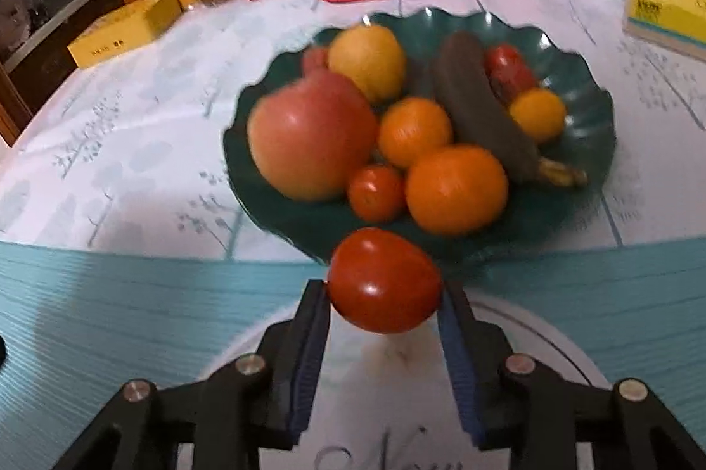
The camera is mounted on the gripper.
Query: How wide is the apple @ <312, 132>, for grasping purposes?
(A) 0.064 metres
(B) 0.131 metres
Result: (A)
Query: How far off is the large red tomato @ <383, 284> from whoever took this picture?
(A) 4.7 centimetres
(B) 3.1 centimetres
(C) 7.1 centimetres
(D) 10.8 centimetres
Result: (D)
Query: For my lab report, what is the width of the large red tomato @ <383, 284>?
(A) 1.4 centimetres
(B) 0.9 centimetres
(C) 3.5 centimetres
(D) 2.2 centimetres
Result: (C)
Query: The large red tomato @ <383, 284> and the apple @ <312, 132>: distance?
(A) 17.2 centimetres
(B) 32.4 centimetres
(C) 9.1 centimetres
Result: (C)
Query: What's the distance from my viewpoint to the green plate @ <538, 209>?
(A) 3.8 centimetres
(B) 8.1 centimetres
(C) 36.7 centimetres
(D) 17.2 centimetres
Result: (D)
